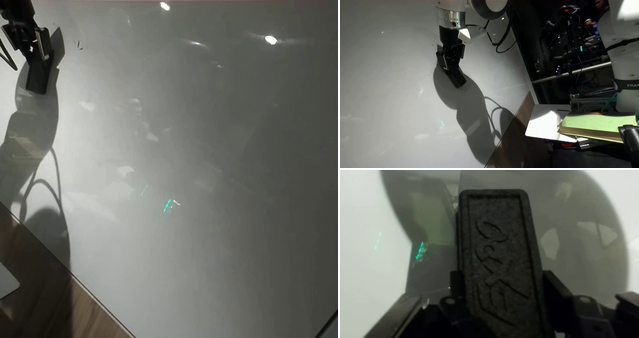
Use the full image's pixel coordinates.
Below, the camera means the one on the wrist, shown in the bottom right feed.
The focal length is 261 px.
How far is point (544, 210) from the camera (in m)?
0.223
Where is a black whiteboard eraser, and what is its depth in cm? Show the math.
Position in the image: (499, 253)
Edge pixels: (463, 274), (540, 260)
Size in the image = √((540 − 463)² + (274 − 260)²) = 78 px
Actual size ≈ 4.7 cm
Depth = focal length × actual size ÷ size in the image = 261 × 4.7 ÷ 78 = 15.7 cm
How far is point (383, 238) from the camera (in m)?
0.198
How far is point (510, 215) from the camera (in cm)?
17.0
